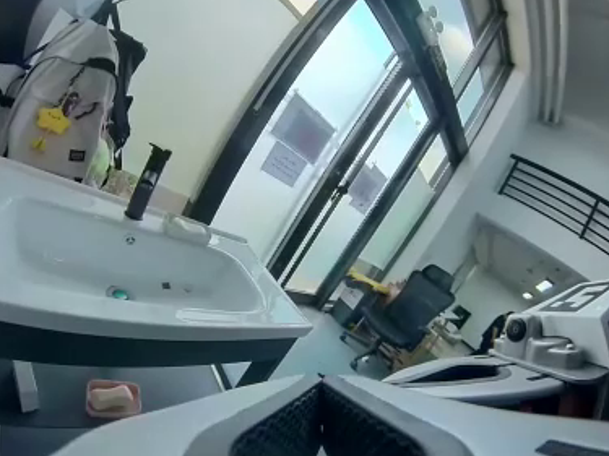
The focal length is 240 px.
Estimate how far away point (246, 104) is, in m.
1.194
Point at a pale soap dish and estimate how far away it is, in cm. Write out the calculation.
Position in the image: (185, 229)
Edge pixels: (164, 222), (209, 237)
Apparent size = sqrt((209 - 164)**2 + (237 - 222)**2) = 47 px
Physical size ~ 11.6 cm
Distance from the camera = focal length * physical size / apparent size = 240 * 11.6 / 47 = 59.2 cm
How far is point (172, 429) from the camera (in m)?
0.060
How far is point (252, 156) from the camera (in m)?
1.408
